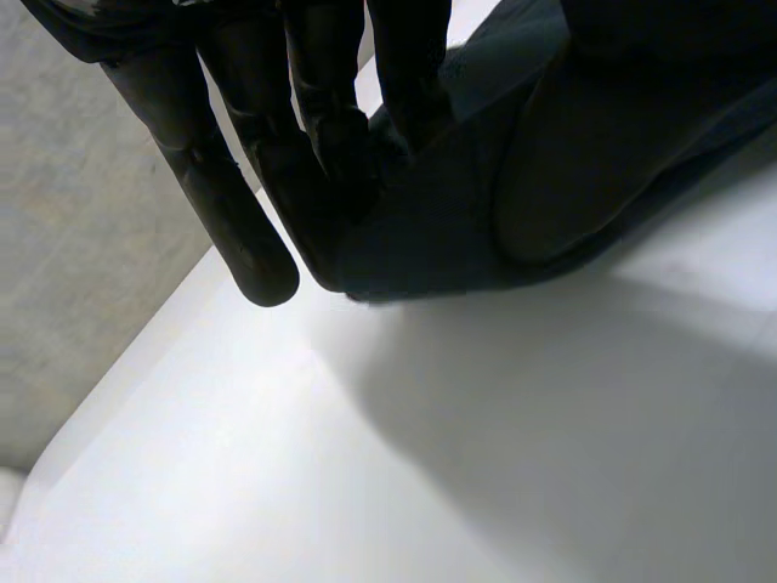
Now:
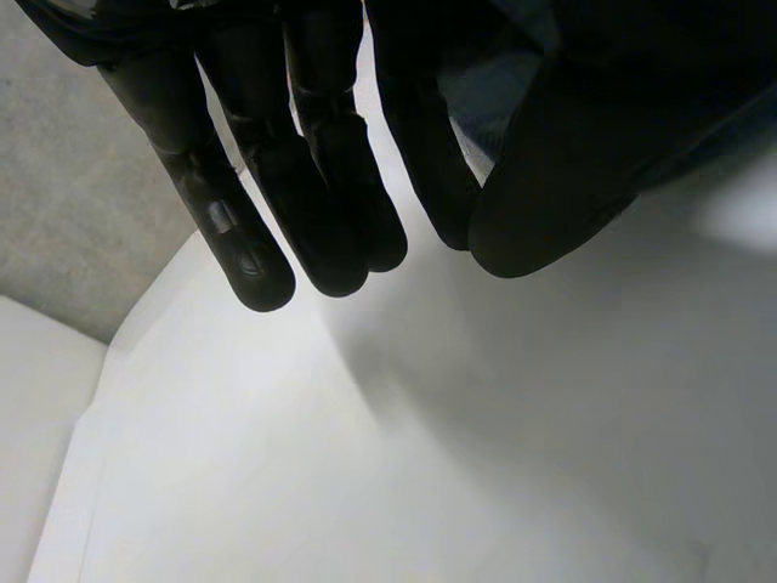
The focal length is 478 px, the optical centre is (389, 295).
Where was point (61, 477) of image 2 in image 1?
out of view
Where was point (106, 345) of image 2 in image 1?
[24, 475]
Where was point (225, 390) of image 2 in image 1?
[144, 560]
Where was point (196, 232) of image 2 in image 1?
[132, 346]
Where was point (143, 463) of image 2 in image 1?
out of view
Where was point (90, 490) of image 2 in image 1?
out of view
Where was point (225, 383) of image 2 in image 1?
[144, 550]
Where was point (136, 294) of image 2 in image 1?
[63, 416]
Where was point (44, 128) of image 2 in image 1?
out of view
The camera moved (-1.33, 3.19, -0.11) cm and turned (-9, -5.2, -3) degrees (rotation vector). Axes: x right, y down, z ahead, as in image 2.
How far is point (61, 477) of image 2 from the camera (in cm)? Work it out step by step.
In image 1: out of view, so can't triangulate
Depth ≈ 36.7 cm
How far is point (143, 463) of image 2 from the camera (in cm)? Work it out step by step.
In image 1: out of view, so can't triangulate
Depth ≈ 26.8 cm
